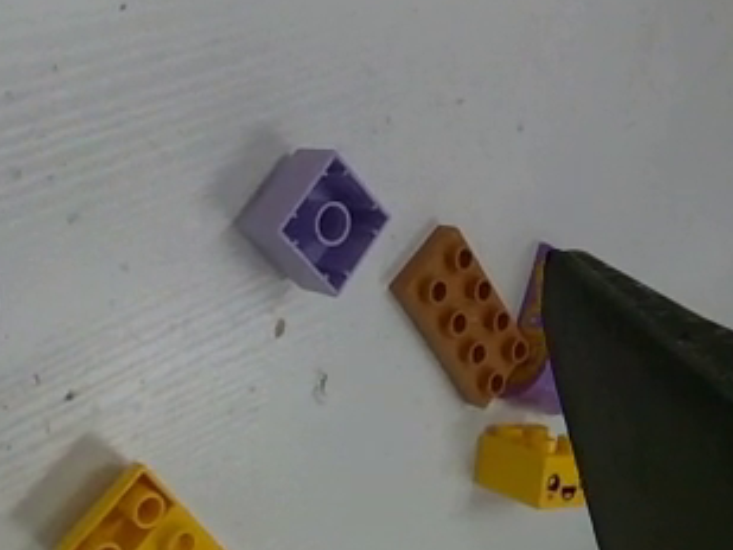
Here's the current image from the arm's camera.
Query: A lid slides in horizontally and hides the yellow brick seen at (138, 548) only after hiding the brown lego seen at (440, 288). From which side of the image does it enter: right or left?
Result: right
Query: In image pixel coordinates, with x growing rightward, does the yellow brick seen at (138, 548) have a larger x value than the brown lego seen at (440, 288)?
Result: no
